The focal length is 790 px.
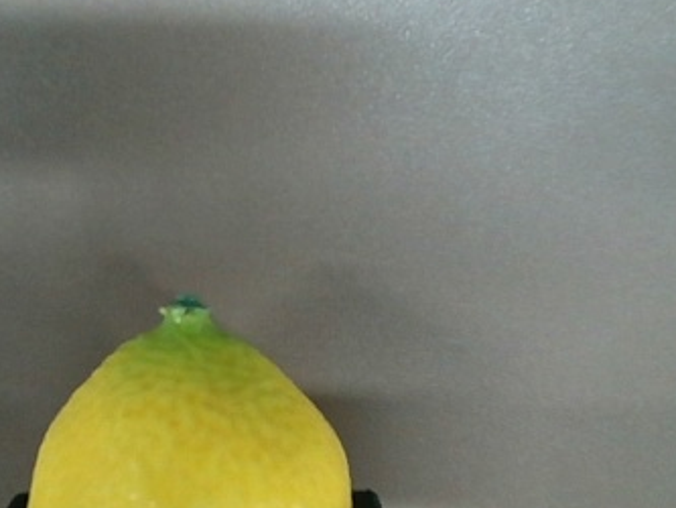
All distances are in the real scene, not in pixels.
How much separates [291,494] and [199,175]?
0.220 ft

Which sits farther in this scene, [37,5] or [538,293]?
[538,293]

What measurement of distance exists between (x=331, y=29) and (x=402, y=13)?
0.01 meters

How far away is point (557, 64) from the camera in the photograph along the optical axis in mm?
158

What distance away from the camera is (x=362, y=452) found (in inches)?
6.88

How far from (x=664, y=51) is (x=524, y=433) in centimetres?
8.3

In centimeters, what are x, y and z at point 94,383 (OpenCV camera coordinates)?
(-4.2, 2.2, 13.3)

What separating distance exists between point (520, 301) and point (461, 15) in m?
0.06

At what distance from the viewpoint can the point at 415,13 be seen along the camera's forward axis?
0.15 meters

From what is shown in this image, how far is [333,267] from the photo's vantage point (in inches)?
6.46

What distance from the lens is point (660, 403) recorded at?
177 millimetres

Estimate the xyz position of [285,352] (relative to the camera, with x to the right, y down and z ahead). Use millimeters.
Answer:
(-12, 21, 168)

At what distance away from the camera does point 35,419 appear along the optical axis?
0.547ft

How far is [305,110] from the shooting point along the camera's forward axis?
0.16m

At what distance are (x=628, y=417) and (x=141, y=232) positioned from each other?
112 mm

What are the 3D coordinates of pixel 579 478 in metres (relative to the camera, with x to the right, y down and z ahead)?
(0.052, 0.049, 0.180)

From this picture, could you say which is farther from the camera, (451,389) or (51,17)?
(451,389)

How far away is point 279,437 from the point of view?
12.7 cm

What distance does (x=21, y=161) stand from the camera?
0.503ft

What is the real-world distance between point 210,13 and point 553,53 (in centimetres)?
6.7
